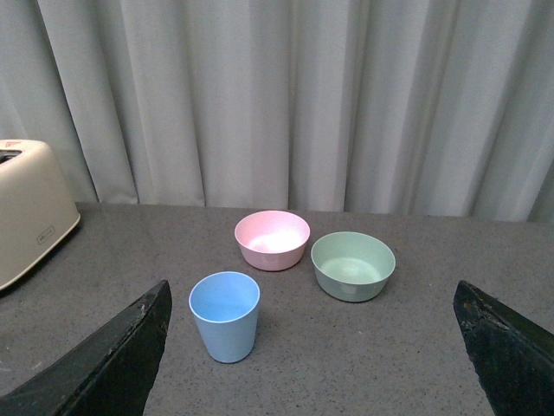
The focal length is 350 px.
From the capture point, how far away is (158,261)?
21.86 inches

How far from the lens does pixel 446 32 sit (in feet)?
1.824

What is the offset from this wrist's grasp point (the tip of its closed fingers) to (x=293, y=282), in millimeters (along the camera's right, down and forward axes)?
(16, 81, 412)

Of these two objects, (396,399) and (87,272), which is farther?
(87,272)

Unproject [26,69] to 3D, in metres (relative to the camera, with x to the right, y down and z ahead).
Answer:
(-0.413, -0.234, 0.562)

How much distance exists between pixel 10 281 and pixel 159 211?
0.873 ft

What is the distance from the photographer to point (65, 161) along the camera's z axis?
2.176ft

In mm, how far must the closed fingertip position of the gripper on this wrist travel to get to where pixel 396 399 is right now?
332

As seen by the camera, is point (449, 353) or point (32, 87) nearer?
point (449, 353)

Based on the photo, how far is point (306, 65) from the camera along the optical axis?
579 millimetres

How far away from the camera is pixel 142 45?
1.726 ft

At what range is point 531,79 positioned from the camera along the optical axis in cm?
57.6

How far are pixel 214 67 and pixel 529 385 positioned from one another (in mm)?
593

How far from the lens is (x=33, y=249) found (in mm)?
529

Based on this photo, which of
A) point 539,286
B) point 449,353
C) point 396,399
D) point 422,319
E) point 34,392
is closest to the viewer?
point 34,392

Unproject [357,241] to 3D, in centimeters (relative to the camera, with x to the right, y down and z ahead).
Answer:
(12.5, 4.5, 53.7)

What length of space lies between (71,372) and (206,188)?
0.654m

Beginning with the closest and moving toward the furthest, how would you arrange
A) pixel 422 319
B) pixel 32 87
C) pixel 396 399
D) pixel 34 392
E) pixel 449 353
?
pixel 34 392 → pixel 396 399 → pixel 449 353 → pixel 422 319 → pixel 32 87

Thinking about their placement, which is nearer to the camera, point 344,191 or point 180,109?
point 180,109

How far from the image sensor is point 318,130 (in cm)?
61.8

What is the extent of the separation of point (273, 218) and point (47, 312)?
35.8 cm

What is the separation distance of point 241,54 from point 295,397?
1.599ft

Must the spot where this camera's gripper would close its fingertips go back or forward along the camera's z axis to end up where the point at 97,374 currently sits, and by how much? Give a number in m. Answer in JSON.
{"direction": "back", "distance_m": 0.035}

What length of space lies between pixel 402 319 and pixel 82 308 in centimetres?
43.2

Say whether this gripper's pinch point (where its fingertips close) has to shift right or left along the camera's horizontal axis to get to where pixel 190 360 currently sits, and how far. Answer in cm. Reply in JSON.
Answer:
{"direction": "left", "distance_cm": 10.9}

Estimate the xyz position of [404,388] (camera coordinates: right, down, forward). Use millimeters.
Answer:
(137, 190, 367)

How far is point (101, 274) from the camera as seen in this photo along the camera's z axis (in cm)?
53.1
